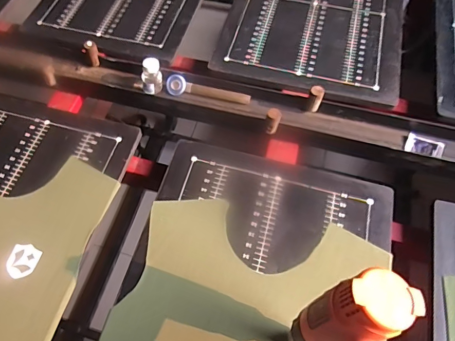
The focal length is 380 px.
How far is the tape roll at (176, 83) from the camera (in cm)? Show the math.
Edges: (175, 73), (175, 96)
Real size ≈ 4.7 cm
Size in the image = 96 - 73 = 23 px
Depth = focal length · real size / size in the image = 380 · 4.7 / 23 = 77.7 cm
